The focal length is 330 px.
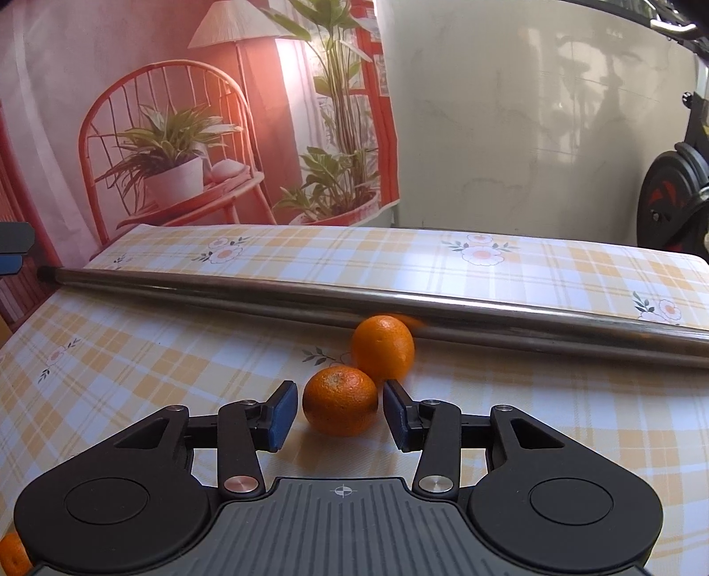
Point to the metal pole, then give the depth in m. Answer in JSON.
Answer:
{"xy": [399, 304], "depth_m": 0.197}

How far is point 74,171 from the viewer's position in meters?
0.463

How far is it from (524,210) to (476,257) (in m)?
1.067

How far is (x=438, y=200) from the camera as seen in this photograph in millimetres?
1190

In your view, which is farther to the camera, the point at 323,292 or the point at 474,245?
the point at 474,245

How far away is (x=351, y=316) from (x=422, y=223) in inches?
46.02

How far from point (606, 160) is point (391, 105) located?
2.733 feet

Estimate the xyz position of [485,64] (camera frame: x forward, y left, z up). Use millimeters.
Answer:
(811, -493, 840)

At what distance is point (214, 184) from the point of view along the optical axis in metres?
0.687

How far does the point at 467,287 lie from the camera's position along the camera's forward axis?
0.243m

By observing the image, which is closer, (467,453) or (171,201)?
(467,453)

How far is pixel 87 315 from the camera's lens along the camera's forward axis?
1.007ft

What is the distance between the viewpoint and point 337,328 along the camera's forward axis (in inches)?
8.98

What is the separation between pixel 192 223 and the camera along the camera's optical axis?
0.692 m

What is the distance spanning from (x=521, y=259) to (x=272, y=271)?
0.230 metres

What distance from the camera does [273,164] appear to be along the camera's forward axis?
0.776 metres

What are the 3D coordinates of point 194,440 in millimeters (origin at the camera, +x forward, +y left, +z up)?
(82, 41, -36)

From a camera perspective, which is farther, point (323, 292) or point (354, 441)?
point (323, 292)
